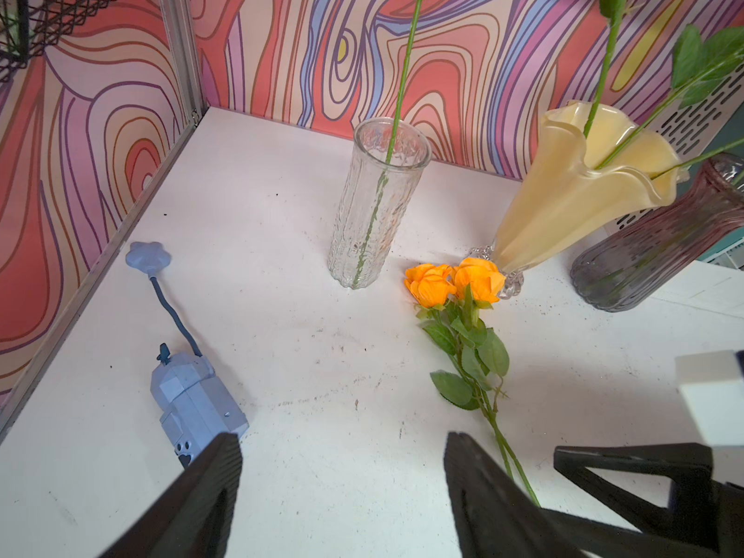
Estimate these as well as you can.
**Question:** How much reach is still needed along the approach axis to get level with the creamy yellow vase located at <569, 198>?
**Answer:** Looks like 25.5 centimetres.

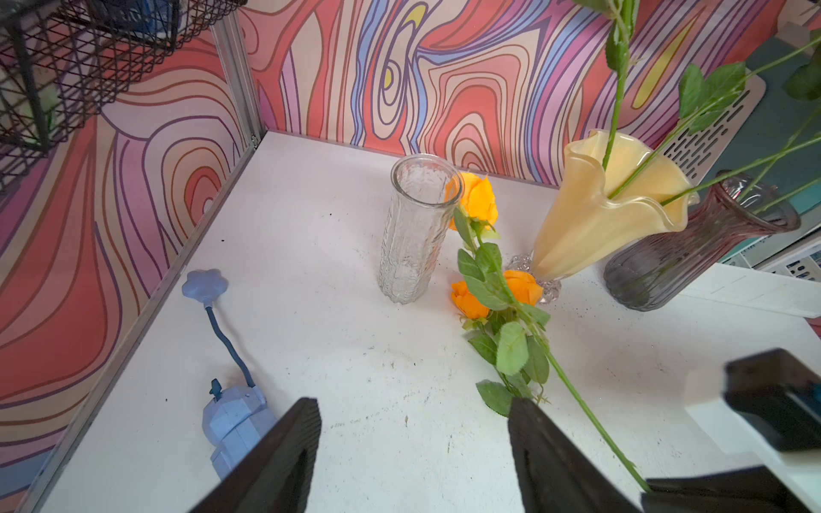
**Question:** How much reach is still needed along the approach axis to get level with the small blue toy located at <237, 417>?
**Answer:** Looks like 11.4 centimetres.

